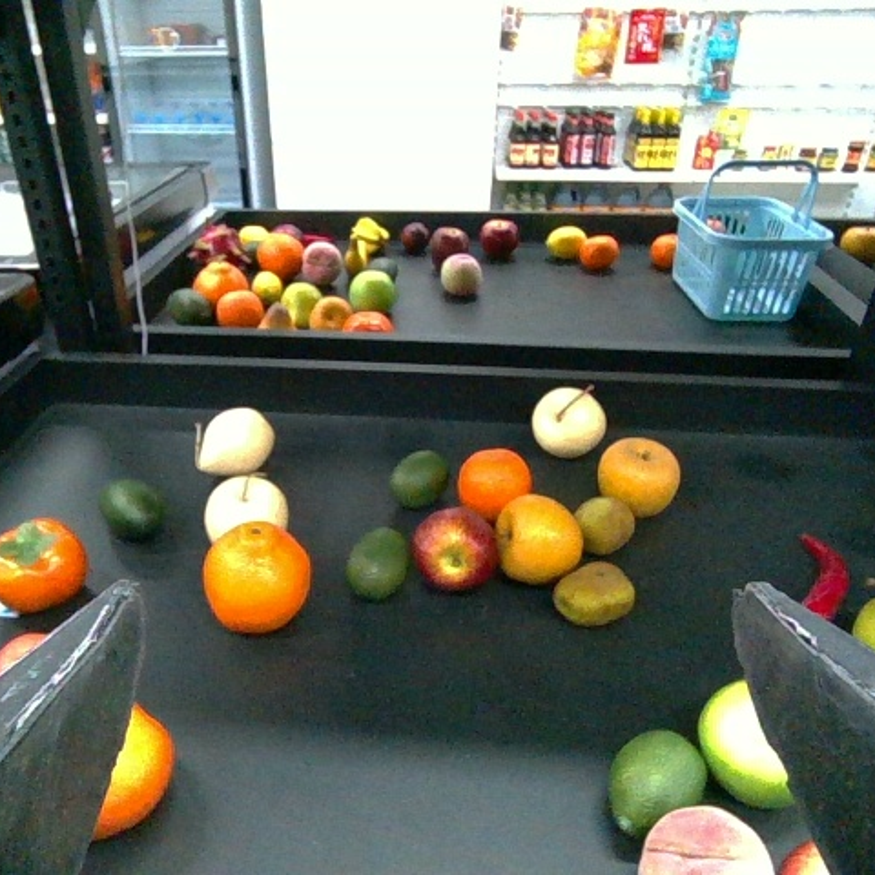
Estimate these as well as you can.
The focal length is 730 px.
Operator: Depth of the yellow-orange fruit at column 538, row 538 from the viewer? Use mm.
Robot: Looks like 704 millimetres.
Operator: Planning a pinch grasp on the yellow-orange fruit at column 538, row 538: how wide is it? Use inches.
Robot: roughly 3.3 inches
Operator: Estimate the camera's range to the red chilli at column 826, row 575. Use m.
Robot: It's about 0.711 metres away.
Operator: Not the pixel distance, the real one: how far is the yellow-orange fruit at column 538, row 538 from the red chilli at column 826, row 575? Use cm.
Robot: ~29.0 centimetres
